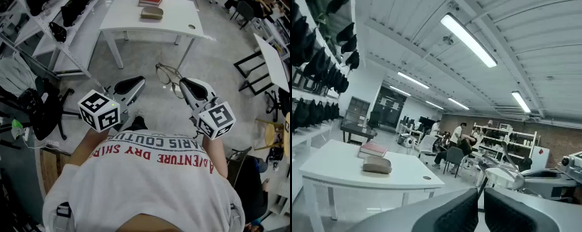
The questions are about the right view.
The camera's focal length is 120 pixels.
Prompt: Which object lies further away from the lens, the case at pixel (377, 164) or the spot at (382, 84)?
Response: spot at (382, 84)

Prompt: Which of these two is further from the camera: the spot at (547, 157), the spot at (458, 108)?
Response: spot at (458, 108)

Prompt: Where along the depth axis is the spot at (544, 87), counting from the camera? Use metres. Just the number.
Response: 2.09

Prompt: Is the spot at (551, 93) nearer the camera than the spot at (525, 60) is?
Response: No

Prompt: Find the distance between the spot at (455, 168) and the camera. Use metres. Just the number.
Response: 3.33

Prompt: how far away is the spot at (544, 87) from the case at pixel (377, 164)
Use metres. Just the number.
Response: 3.40

